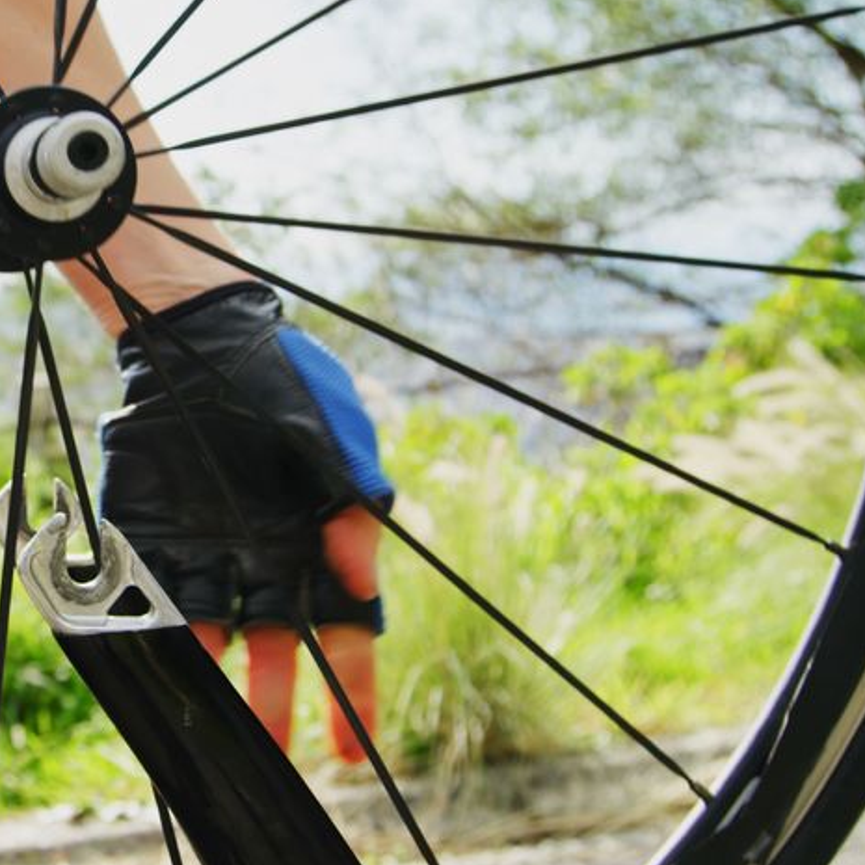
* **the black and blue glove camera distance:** 87.8 cm
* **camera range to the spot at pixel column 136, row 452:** 87.6 cm
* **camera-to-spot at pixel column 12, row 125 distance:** 77.4 cm
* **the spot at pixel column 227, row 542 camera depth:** 86.7 cm
